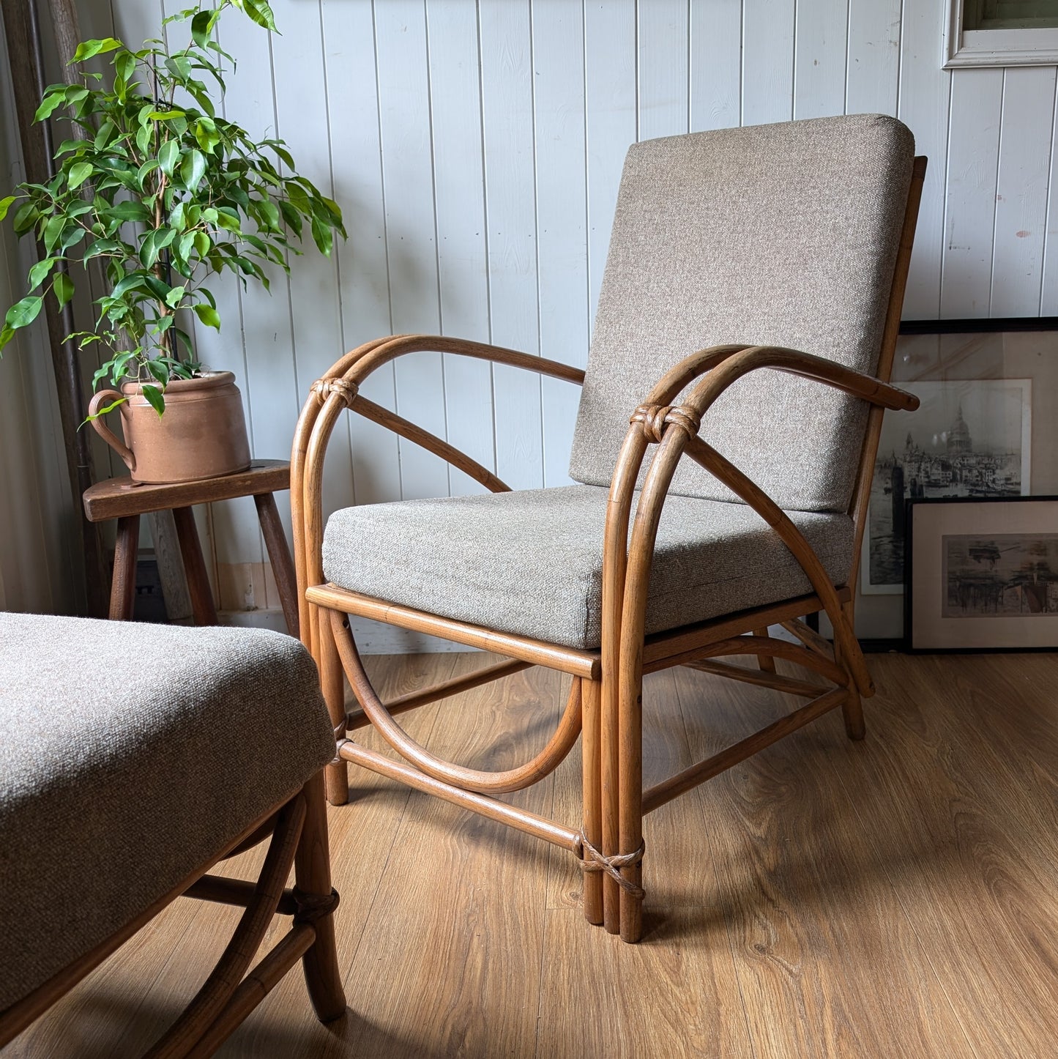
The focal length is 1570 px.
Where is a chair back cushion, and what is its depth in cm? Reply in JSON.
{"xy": [754, 289], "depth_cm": 233.2}
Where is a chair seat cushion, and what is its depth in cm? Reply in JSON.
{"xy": [564, 562], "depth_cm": 189.7}
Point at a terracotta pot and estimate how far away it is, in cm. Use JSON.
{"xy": [179, 431], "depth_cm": 248.0}
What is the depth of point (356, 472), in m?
2.865
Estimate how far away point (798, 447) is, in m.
2.205
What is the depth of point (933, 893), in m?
1.981
